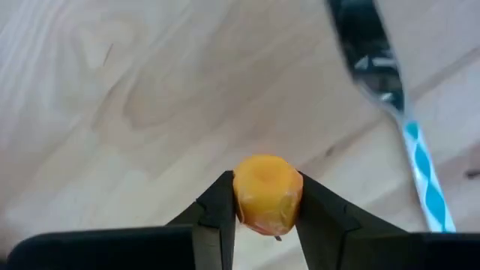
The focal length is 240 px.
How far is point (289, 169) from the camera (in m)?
0.087
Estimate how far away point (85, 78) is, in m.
0.116
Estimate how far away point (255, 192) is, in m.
0.082
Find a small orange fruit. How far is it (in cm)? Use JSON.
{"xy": [267, 179], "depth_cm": 8.3}
